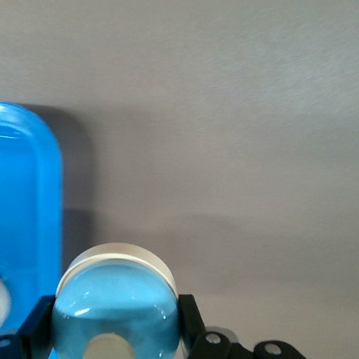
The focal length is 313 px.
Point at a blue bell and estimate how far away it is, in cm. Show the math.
Position in the image: (116, 323)
Edge pixels: (52, 314), (178, 314)
Span in pixels = 178 − 52 = 126 px
Real span ≈ 5.2 cm
Depth = focal length × real span / span in pixels = 313 × 5.2 / 126 = 12.9 cm
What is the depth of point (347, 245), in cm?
22.5
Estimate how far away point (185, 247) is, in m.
0.235
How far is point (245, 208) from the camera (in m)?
0.223
